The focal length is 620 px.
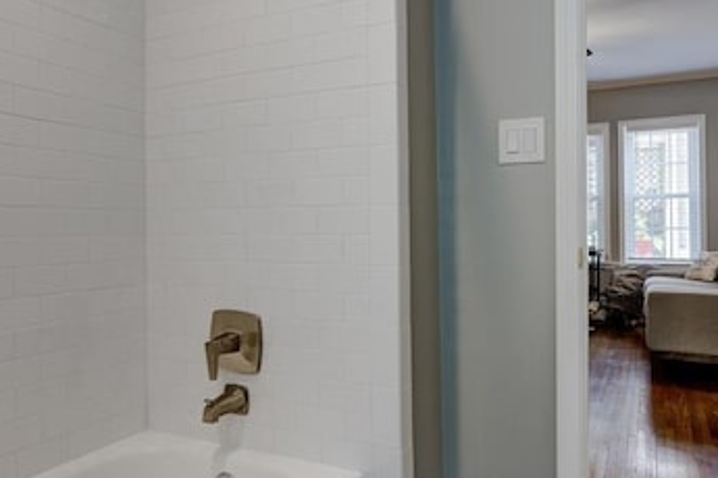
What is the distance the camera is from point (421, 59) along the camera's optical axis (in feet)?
5.90

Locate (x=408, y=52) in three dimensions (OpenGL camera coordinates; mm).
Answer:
(130, 501, -1684)

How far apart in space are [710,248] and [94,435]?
6.56m

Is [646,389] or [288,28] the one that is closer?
[288,28]

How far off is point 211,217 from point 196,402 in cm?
57

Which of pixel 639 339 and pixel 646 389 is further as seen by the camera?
pixel 639 339

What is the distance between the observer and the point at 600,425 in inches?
129

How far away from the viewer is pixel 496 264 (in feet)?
6.13

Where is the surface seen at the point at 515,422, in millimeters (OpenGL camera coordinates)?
(452, -539, -1849)

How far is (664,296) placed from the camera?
4359 mm

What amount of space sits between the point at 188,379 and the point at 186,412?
105 millimetres

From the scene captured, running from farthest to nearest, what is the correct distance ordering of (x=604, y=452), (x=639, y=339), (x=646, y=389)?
(x=639, y=339), (x=646, y=389), (x=604, y=452)

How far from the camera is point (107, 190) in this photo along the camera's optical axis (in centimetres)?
180

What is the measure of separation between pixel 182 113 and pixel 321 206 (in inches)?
22.1

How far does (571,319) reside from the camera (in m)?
1.77

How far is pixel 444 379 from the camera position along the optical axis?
1930 mm

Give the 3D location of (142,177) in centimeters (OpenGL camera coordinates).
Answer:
(-69, 19, -192)

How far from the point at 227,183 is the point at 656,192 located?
6267 millimetres

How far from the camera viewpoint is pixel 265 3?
1754 mm

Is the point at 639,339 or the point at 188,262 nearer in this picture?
the point at 188,262

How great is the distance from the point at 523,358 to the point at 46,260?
1.36 meters

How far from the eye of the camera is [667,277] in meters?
5.39

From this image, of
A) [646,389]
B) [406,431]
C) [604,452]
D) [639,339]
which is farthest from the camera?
[639,339]
